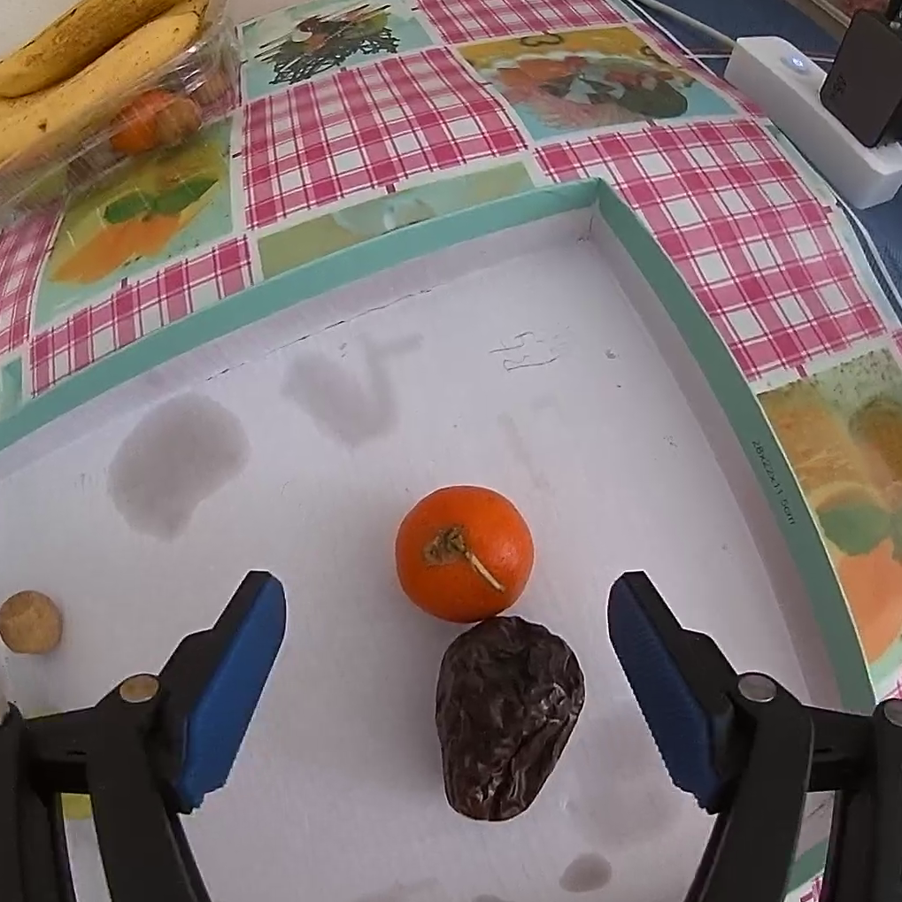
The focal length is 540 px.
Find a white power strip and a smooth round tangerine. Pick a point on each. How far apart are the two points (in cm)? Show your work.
White power strip: pixel (767, 67), depth ≈ 20.1 cm
Smooth round tangerine: pixel (462, 547), depth ≈ 12.8 cm
Gap across the image ≈ 28.0 cm
Depth gap = 20.1 - 12.8 = 7.3 cm
Distance = √(gap across the image² + depth gap²) = √(28.0² + 7.3²) = 28.9 cm
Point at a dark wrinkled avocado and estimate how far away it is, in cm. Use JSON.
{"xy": [512, 682], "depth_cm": 11.5}
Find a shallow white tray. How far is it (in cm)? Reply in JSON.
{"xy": [516, 359], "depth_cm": 17.8}
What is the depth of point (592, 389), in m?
0.172
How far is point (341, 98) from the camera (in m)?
0.240
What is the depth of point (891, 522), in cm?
14.7
